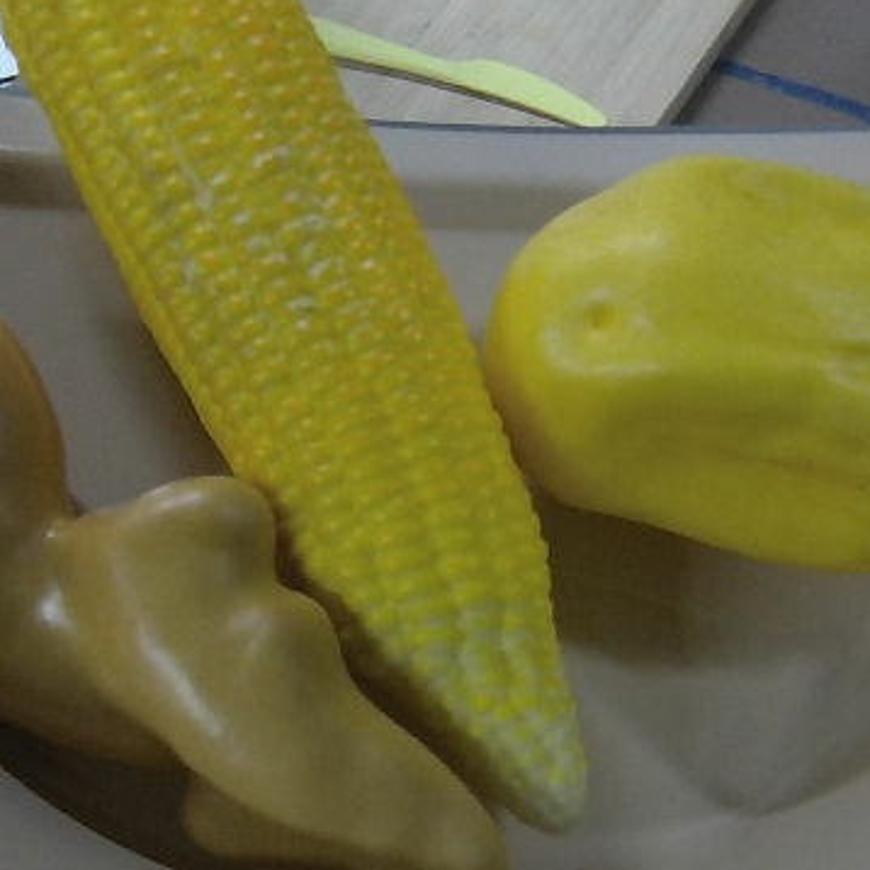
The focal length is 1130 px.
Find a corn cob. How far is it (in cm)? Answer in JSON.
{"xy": [241, 193], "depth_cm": 17.1}
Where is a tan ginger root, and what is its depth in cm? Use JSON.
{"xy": [103, 630], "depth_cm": 15.3}
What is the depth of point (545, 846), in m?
0.180
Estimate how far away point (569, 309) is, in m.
0.171
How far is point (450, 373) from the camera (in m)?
0.174
